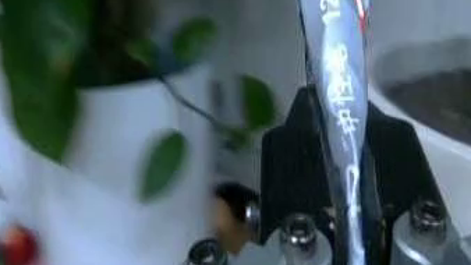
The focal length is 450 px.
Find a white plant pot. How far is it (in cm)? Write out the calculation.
Position in the image: (106, 237)
Opposite edges: (39, 222), (209, 195)
Size in pixels = √((209 - 39)² + (222 - 195)²) = 172 px
Physical size ≈ 32.0 cm
Distance from the camera = focal length · physical size / size in pixels = 450 · 32.0 / 172 = 83.7 cm
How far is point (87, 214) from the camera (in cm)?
79.8
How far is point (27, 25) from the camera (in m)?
0.60
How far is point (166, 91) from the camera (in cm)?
78.6
